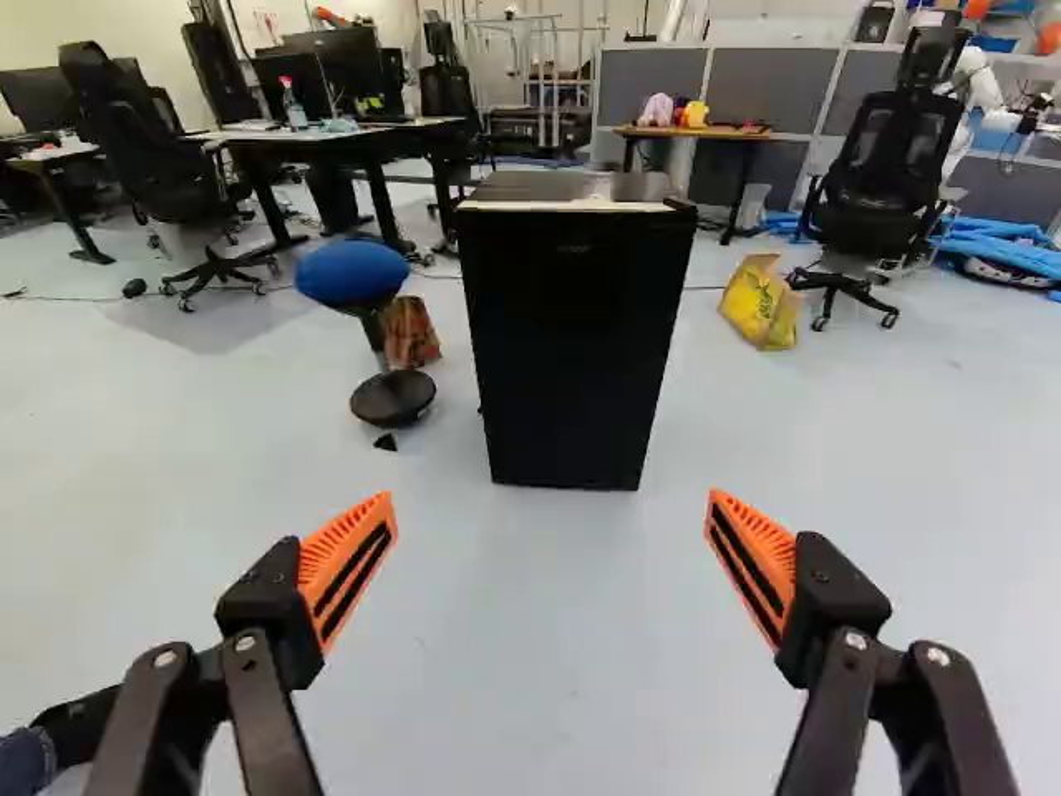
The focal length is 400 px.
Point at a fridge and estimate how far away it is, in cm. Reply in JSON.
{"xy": [574, 340], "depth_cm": 88.3}
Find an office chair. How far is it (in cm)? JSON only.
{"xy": [871, 165], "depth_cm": 162.4}
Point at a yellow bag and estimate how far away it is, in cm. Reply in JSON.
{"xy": [758, 302], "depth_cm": 182.1}
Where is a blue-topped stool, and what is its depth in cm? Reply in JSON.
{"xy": [350, 274], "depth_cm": 105.8}
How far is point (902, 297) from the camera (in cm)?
222.4
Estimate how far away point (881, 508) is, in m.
1.152
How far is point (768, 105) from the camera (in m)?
2.742
